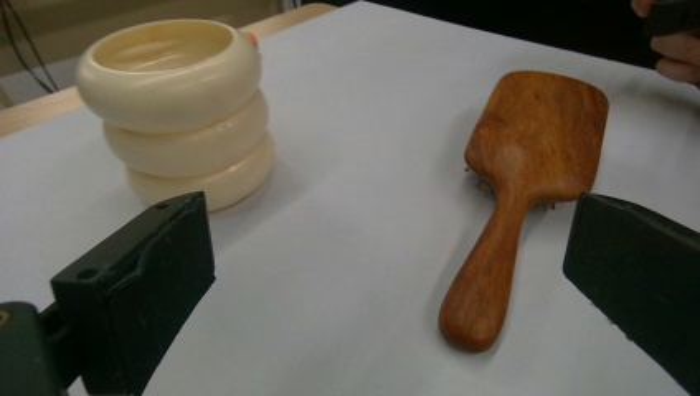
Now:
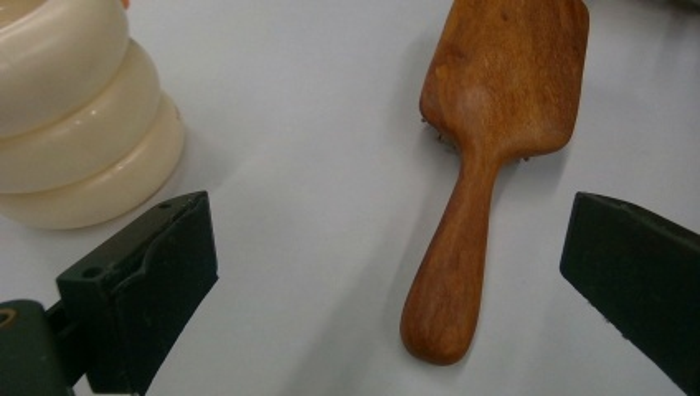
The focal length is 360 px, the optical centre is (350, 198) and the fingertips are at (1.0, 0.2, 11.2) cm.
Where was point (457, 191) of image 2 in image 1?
[493, 219]
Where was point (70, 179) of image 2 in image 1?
[197, 171]
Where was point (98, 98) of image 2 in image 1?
[233, 115]
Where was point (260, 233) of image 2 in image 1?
[323, 239]
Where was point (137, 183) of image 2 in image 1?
[238, 187]
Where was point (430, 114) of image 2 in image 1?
[472, 162]
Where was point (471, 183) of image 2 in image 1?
[504, 214]
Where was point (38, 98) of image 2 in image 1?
[203, 108]
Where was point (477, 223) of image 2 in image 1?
[508, 244]
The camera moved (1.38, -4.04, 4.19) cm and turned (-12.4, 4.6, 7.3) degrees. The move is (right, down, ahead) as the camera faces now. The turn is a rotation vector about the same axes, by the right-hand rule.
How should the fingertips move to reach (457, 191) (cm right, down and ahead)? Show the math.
In image 1: (493, 219)
Lens distortion: small
With the camera's turn undone = (493, 219) rotated by (12.4, -4.6, -7.3) degrees = (459, 125)
Disparity in y = 125 - 191 = -66 px
Pixels from centre = 125 - 198 = -73 px
Depth = (focal length × move down - pixels from centre × move ahead) / disparity = (360 × (-4.04) - (-73) × 4.19) / (-66) = (-1454.4 - (-305.87)) / (-66) = -1148.53 / (-66) = 17.4 cm
Right of the camera = (x - centre x) × depth / focal length = (457 - 350) × 17.4 / 360 = 5.2 cm
Down from the camera = (y - centre y) × depth / focal length = (191 - 198) × 17.4 / 360 = -0.3 cm
From the fingertips = (right, down, depth) - fingertips = (5.2, -0.3, 17.4) - (1.0, 0.2, 11.2) = (4.2, -0.5, 6.2) cm
Would the fingertips close on that exact spot? no
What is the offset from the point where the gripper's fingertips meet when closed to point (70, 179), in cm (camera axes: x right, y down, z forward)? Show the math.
In image 1: (197, 171)
Lens distortion: small
With the camera's turn undone = (197, 171) rotated by (12.4, -4.6, -7.3) degrees = (148, 111)
Disparity in x = 148 - 70 = 78 px
Pixels from centre = 148 - 350 = -202 px
Depth = (focal length × move right - pixels from centre × move ahead) / disparity = (360 × 1.38 - (-202) × 4.19) / 78 = (496.8 - (-846.38)) / 78 = 1343.18 / 78 = 17.2 cm
Right of the camera ≈ -13.6 cm
Down from the camera ≈ -0.9 cm
From the fingertips = (right, down, depth) - fingertips = (-13.6, -0.9, 17.2) - (1.0, 0.2, 11.2) = (-14.6, -1.1, 6.0) cm
Would the fingertips close on that exact spot? no
